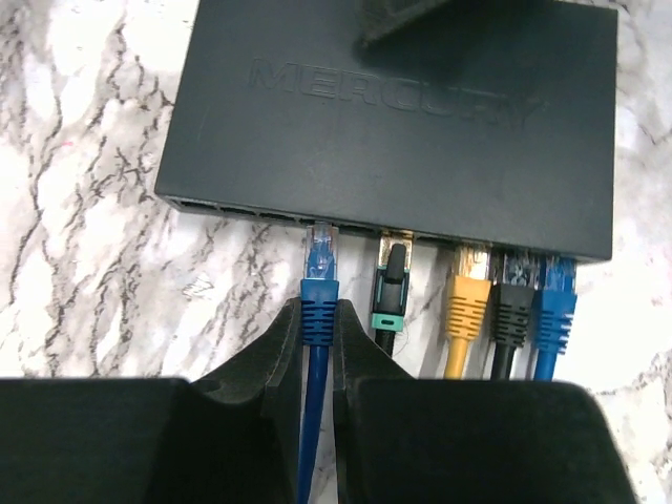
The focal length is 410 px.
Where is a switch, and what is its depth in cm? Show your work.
Pixel: (399, 126)
Edge pixels: (181, 80), (614, 136)
Apparent span = √((614 − 181)² + (136 − 80)²) = 437 px
Actual span ≈ 15.7 cm
Distance = focal length × actual span ÷ apparent span = 410 × 15.7 ÷ 437 = 14.7 cm
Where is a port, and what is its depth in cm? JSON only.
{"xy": [321, 225], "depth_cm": 14.4}
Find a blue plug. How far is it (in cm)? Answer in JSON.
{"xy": [319, 284], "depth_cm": 13.8}
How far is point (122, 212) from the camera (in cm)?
16.2
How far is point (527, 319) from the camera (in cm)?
14.3
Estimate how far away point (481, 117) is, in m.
0.146
